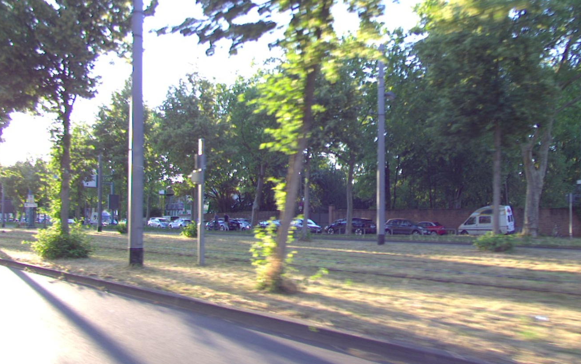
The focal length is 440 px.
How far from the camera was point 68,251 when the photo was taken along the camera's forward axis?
14164 millimetres

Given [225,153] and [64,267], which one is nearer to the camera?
[64,267]

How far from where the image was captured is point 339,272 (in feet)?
33.9

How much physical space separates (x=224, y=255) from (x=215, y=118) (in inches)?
605

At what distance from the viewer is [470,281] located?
8.29m

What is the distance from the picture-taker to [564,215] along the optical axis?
116ft

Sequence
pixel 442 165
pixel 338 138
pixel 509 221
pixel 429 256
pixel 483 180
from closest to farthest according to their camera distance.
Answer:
pixel 429 256, pixel 338 138, pixel 509 221, pixel 442 165, pixel 483 180

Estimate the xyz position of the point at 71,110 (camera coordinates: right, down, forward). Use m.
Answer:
(-6.79, -2.15, 14.53)

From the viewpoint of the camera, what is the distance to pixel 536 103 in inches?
600

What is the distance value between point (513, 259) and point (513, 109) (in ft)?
16.9

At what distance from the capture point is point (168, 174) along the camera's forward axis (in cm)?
5363

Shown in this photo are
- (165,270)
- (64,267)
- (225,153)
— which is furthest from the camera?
(225,153)

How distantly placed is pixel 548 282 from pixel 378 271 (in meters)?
3.56

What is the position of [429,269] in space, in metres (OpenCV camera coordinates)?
(3.37, 2.07, 10.42)

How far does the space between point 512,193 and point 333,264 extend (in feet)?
139

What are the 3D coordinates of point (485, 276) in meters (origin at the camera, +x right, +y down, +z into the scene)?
(4.18, 1.96, 9.07)

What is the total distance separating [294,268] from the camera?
1099 cm

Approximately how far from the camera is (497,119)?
1489cm

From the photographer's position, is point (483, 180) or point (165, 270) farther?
point (483, 180)

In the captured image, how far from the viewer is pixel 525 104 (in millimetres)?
15036

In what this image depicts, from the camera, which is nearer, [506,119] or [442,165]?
[506,119]

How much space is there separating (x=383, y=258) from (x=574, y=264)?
5.27 metres

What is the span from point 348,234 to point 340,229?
1389mm
